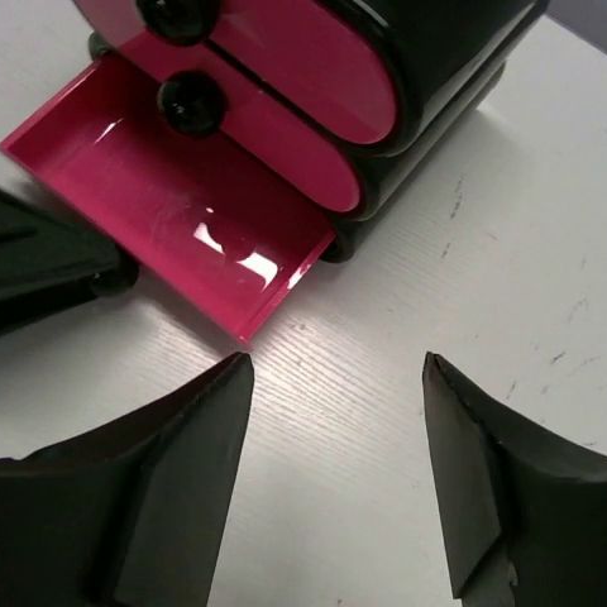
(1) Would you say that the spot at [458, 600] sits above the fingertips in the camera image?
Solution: no
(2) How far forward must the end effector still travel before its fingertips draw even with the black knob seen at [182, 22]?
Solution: ~11.2 centimetres
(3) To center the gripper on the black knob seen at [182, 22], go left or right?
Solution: left
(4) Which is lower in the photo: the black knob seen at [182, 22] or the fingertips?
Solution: the fingertips
